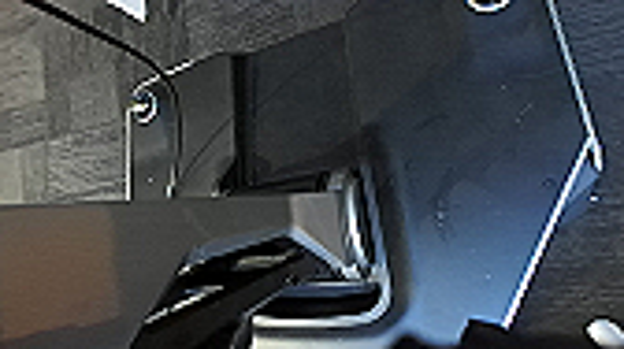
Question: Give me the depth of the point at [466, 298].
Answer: 34.5 centimeters

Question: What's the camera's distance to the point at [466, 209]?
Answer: 35.8 centimeters

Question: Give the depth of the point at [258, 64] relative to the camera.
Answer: 55.5 centimeters

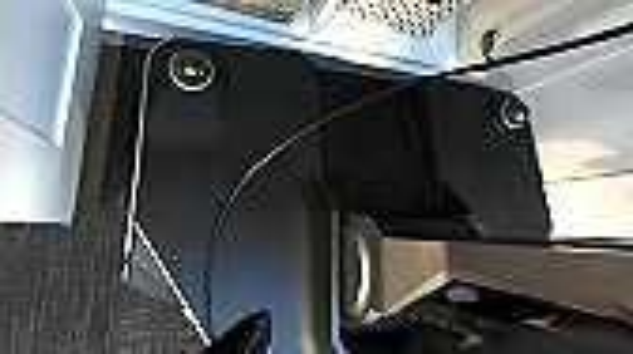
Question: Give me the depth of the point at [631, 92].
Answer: 51.9 centimeters

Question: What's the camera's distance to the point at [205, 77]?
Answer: 42.1 centimeters

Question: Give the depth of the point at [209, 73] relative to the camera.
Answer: 42.3 centimeters

